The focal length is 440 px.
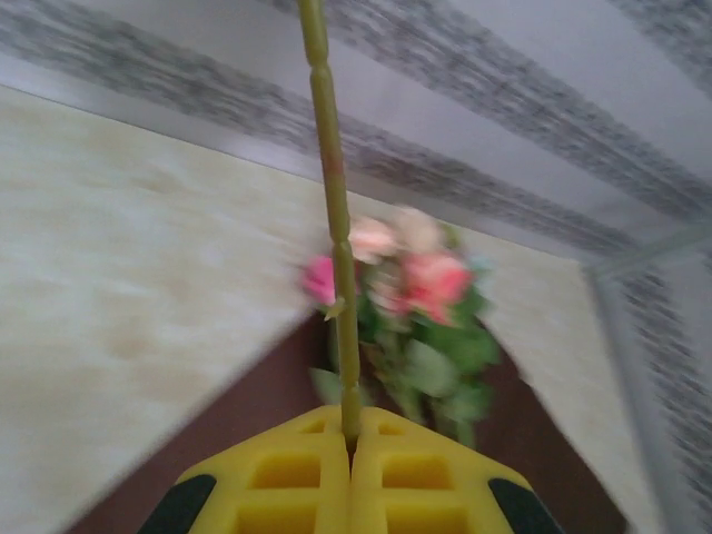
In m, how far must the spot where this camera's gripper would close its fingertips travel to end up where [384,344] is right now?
0.339

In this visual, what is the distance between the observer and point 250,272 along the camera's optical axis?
0.418 meters

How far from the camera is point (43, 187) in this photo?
13.42 inches

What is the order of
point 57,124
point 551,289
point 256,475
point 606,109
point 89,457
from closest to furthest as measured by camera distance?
point 256,475
point 89,457
point 57,124
point 606,109
point 551,289

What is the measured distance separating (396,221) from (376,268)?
0.082 metres

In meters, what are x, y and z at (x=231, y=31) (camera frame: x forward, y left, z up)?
(0.328, 0.088, 0.181)

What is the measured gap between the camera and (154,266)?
368 millimetres

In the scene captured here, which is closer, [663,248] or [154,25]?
[154,25]

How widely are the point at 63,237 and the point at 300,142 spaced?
0.758ft

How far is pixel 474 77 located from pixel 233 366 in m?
0.332

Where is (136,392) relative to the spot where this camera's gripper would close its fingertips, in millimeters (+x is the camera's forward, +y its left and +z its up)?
(232, 160, -57)

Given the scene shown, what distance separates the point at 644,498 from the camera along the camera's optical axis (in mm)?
656

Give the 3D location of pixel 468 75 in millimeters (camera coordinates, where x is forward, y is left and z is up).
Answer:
(385, -106, 173)

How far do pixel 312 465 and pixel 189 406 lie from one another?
1.006 feet

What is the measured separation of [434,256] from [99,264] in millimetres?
298

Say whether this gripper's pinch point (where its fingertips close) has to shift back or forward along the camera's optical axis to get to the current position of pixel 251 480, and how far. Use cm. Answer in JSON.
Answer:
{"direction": "back", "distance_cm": 2.8}

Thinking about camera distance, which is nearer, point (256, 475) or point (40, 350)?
point (256, 475)

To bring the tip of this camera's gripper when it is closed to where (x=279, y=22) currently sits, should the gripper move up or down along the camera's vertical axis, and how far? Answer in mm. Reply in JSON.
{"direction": "up", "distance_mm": 220}

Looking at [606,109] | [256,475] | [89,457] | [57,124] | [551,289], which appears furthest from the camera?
[551,289]

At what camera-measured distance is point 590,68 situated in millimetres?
388

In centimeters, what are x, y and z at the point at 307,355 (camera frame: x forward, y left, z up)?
(41.9, 3.9, -8.1)

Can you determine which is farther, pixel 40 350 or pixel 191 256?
pixel 191 256

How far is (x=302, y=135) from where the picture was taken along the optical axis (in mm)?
439

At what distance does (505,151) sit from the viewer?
0.493 meters

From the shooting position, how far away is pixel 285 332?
41.5 cm

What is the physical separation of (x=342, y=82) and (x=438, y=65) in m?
0.085

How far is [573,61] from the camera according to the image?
0.380 m
